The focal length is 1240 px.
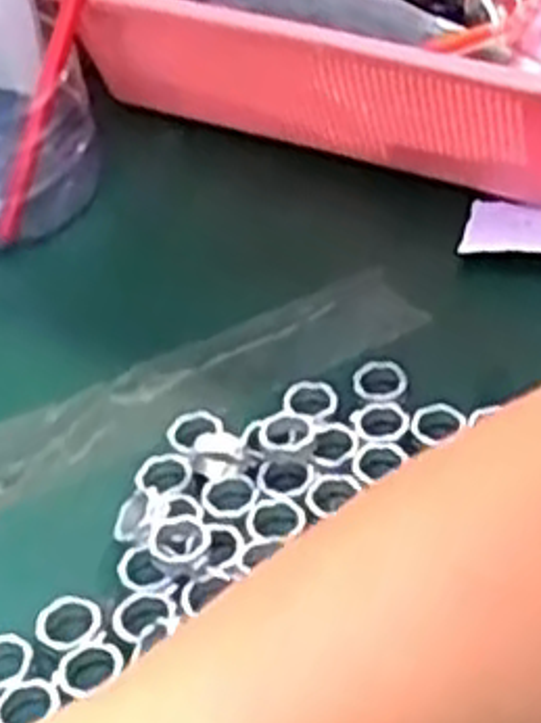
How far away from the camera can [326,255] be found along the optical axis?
0.539 m

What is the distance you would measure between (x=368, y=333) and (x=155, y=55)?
0.176 m

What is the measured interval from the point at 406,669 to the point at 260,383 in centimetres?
22.2

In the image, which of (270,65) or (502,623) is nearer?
(502,623)

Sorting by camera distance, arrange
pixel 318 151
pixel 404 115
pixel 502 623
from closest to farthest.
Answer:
pixel 502 623 < pixel 404 115 < pixel 318 151

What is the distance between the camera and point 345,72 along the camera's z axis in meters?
0.510

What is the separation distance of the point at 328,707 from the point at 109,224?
33.9 centimetres

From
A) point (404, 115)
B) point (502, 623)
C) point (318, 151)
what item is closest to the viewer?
point (502, 623)

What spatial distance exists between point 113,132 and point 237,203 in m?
0.071

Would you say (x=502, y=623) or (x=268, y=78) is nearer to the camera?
(x=502, y=623)

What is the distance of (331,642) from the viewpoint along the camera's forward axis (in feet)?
0.866

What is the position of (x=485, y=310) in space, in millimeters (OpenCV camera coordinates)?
(86, -21, 494)

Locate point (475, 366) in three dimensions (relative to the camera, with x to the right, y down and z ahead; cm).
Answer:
(7.8, 0.2, 46.8)

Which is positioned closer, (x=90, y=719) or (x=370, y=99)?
(x=90, y=719)

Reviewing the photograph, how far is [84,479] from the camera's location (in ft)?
1.480

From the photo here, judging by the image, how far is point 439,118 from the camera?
504 mm

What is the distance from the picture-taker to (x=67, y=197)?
1.877ft

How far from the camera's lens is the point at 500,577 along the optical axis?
10.54 inches

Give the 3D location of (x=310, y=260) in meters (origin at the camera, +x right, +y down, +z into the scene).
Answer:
(0.018, -0.044, 0.540)

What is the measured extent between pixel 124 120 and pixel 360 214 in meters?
0.129

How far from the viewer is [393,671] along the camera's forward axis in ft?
0.868

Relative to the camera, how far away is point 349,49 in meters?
0.499

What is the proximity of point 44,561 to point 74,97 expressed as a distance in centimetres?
24.3
